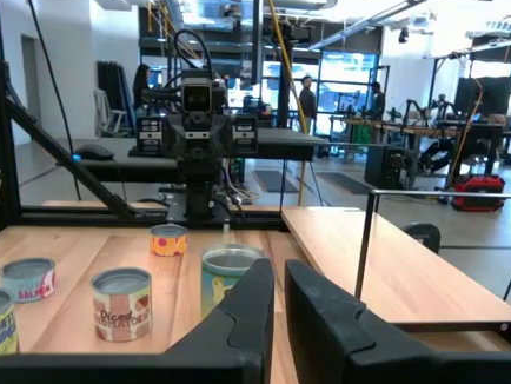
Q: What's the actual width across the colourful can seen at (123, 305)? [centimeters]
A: 5.6 centimeters
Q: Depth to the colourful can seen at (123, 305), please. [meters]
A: 0.392 meters
